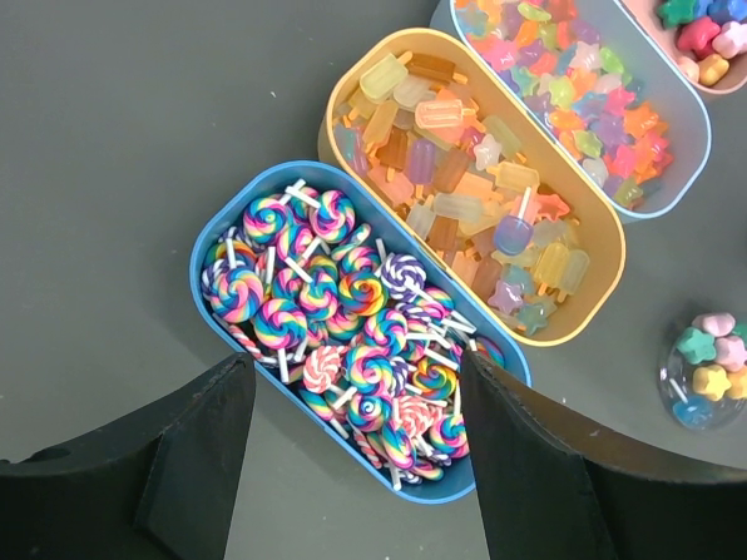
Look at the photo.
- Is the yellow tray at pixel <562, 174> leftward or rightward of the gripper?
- right
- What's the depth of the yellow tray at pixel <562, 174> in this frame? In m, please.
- approx. 0.288 m
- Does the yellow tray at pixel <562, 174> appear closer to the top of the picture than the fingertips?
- yes
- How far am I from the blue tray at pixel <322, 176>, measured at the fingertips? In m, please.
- approx. 0.133 m
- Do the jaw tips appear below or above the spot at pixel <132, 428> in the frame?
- above
